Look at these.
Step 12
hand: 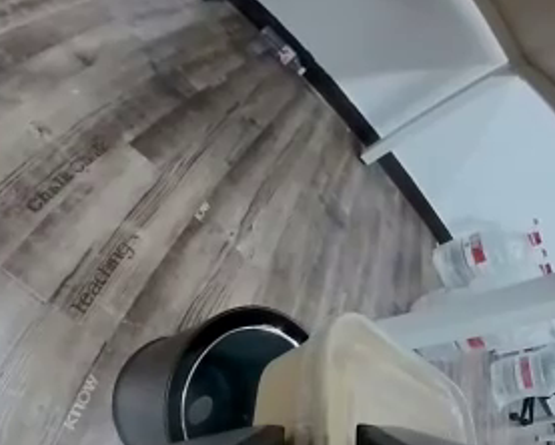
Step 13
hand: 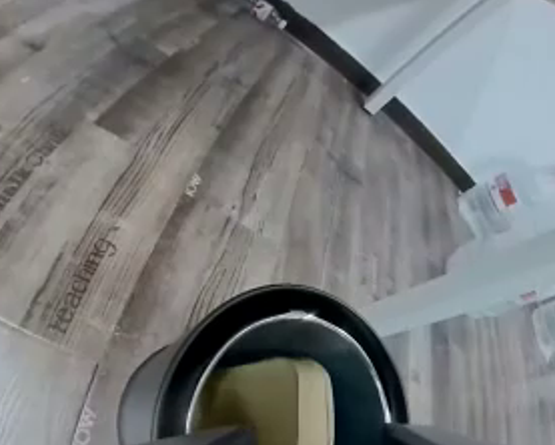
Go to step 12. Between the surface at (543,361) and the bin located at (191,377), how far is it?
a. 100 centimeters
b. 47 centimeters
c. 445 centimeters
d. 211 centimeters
d
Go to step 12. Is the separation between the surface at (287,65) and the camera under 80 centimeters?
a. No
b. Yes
a
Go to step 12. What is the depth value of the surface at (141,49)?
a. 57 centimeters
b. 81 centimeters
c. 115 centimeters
b
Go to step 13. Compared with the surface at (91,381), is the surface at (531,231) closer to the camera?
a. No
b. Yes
a
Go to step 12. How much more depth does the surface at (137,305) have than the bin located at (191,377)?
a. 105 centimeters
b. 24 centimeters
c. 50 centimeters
b
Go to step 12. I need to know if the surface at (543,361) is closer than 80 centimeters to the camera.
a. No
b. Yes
a
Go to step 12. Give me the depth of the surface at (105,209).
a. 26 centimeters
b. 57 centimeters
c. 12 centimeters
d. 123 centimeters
b
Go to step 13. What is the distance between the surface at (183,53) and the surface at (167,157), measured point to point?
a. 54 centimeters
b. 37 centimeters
b
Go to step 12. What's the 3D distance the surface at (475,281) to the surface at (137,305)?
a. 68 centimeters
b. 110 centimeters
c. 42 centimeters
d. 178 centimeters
b
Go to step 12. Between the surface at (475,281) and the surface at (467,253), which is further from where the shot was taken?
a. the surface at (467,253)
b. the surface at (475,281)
a
